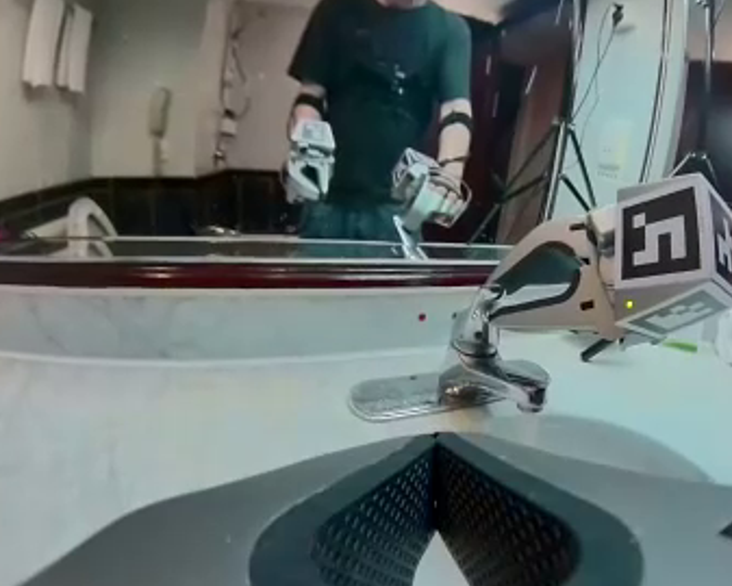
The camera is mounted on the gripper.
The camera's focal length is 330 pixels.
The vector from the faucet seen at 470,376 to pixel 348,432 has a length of 13.8cm.
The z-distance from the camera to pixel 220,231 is 203.7cm.
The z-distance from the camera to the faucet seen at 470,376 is 33.1cm.
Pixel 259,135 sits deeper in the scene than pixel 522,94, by 51.6cm.
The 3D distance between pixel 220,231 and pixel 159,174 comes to 59.2cm.
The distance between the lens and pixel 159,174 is 148.4cm.
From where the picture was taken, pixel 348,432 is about 32.3cm away.
